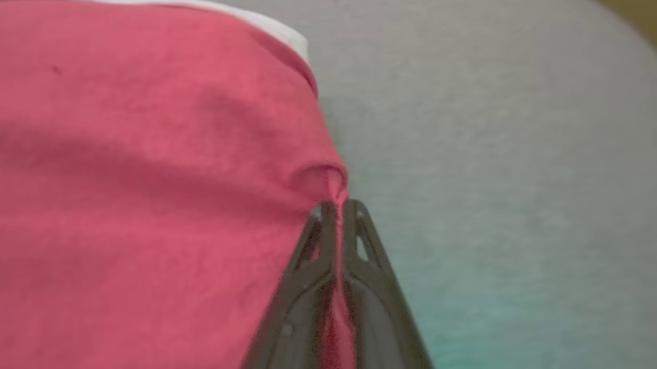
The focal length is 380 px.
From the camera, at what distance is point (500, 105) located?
213 mm

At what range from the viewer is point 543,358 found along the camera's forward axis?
0.14m

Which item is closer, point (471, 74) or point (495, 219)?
point (495, 219)

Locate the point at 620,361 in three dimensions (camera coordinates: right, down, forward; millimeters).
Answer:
(116, 70, 147)

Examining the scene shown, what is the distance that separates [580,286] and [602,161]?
0.08 meters

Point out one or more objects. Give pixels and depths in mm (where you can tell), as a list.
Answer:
- plain folded red garment [68,182]
- grey sofa seat [535,144]: 201 mm

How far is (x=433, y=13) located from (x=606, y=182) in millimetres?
147

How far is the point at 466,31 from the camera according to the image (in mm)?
247

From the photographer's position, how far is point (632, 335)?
0.15 m

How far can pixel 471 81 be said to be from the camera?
22.1 centimetres

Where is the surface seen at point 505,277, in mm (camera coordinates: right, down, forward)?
(74, 39, 159)

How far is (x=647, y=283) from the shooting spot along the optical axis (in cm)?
16.6

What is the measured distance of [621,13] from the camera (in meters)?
0.35

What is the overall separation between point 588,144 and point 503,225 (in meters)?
0.08

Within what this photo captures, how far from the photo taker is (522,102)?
0.22 m

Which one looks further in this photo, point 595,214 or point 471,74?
point 471,74

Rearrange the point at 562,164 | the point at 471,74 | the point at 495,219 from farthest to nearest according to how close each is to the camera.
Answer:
the point at 471,74 > the point at 562,164 > the point at 495,219
